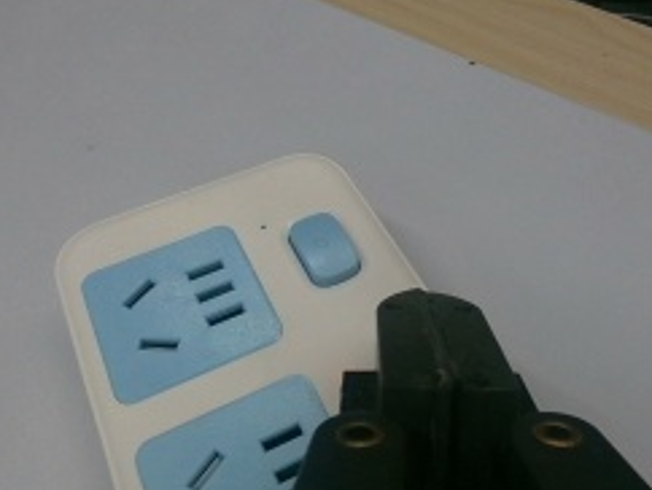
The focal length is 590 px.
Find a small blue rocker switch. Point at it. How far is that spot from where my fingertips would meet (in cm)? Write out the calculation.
Where the fingertips would meet: pixel (419, 353), depth ≈ 11.2 cm
Small blue rocker switch: pixel (324, 246), depth ≈ 12.7 cm
Ahead = object depth - fingertip depth = 12.7 - 11.2 = 1.5 cm
Right of the fingertips ≈ -1.9 cm
Down from the fingertips ≈ -2.2 cm
Total distance = √(ahead² + right² + down²) = √(1.5² + (-1.9)² + (-2.2)²) = 3.3 cm
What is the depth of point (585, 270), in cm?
16.4
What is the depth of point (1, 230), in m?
0.168
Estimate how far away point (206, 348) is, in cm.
11.5
